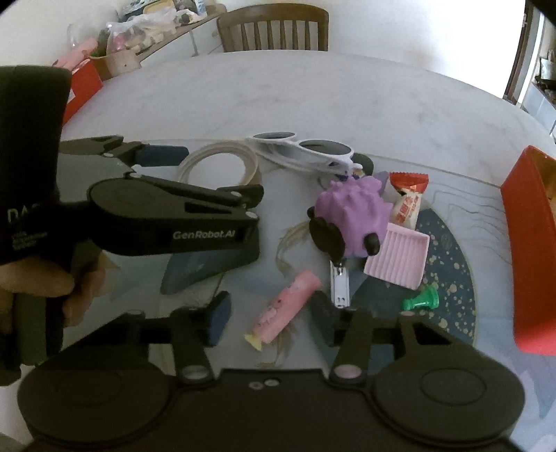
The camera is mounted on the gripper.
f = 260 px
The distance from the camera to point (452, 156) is 0.23 m.
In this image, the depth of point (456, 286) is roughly 0.16 m.
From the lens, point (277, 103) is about 0.30 m away.
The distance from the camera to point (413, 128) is 0.25 m.
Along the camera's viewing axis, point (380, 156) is 0.23 m out.
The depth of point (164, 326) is 0.08 m.
